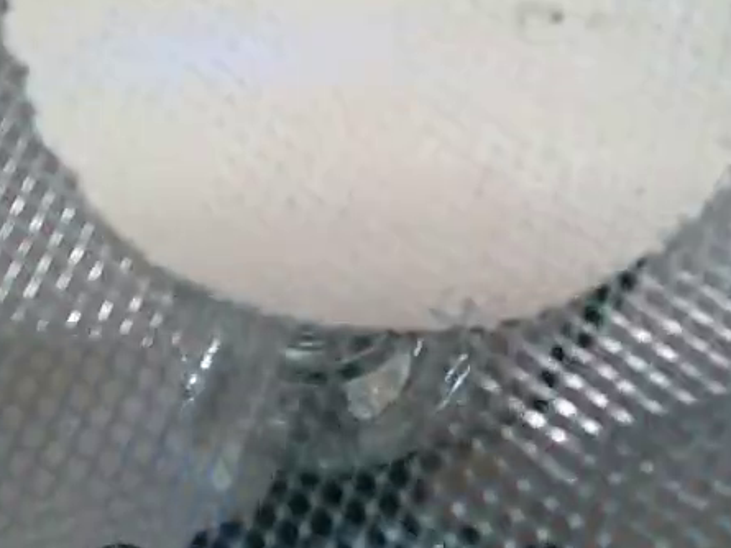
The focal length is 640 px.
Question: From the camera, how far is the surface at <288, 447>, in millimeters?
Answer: 65mm

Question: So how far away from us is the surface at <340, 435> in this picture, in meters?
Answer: 0.064m

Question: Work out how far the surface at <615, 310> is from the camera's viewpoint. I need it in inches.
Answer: 2.5in

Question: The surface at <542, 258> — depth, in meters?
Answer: 0.059m

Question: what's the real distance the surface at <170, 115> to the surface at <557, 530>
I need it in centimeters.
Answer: 5.6cm

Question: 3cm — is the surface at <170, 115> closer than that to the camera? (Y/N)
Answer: N

